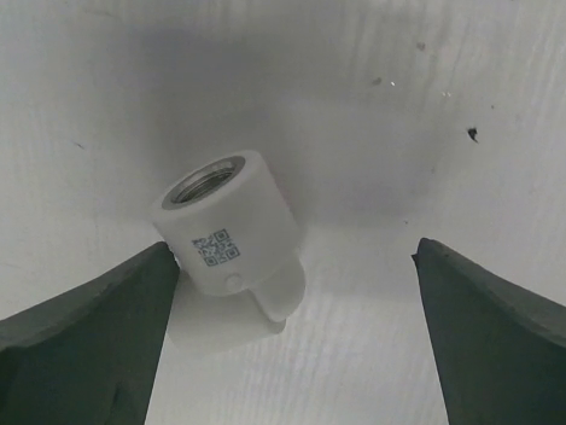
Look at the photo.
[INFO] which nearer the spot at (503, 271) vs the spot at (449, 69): The spot at (449, 69)
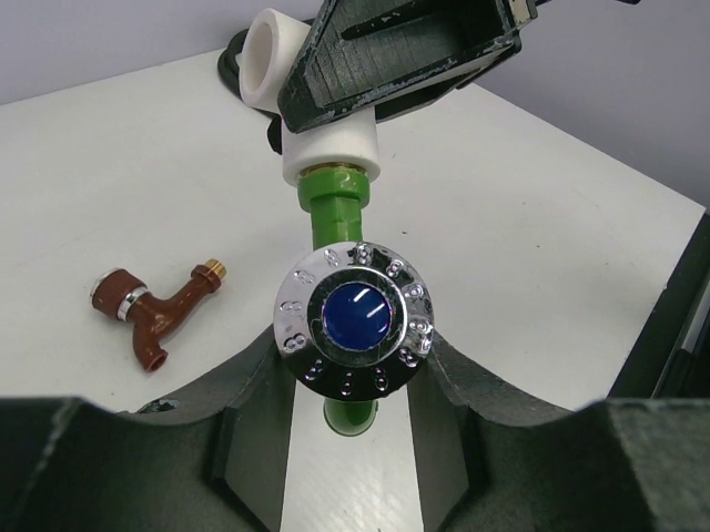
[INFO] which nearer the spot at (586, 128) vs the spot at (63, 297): The spot at (63, 297)
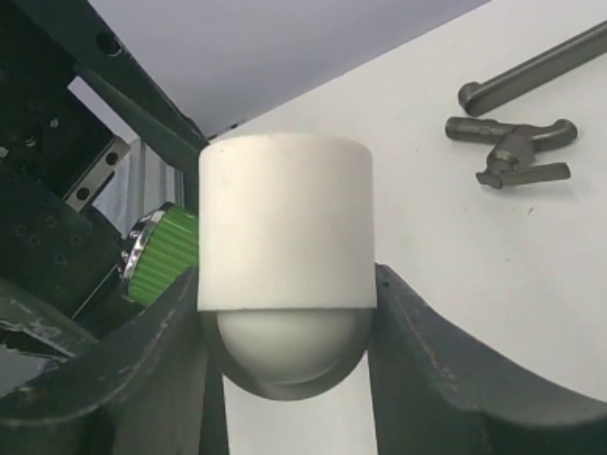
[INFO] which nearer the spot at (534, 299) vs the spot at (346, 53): The spot at (534, 299)
